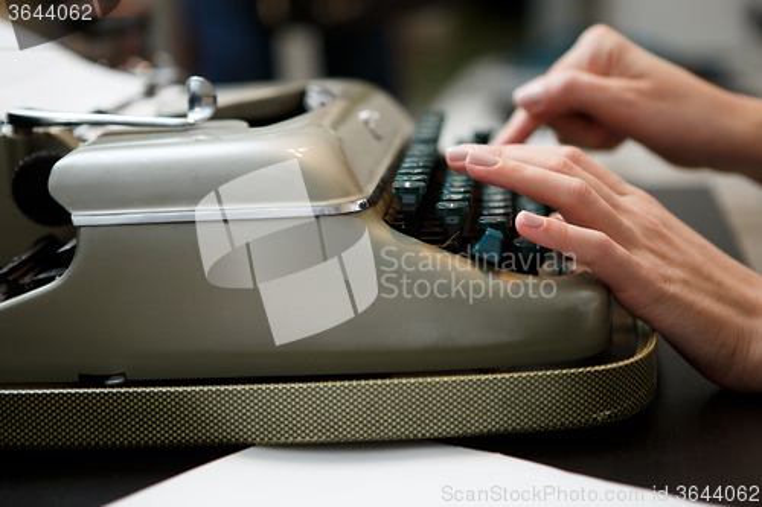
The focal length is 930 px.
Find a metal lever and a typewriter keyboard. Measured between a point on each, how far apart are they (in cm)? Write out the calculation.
Metal lever: pixel (63, 119), depth ≈ 45.3 cm
Typewriter keyboard: pixel (464, 209), depth ≈ 42.5 cm
Difference across the image ≈ 19.8 cm
Depth difference = 45.3 - 42.5 = 2.8 cm
Straight-line distance = √(difference across the image² + depth difference²) = √(19.8² + 2.8²) = 20.0 cm
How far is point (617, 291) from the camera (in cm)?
41.8
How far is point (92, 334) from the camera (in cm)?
41.2
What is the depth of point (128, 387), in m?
0.412
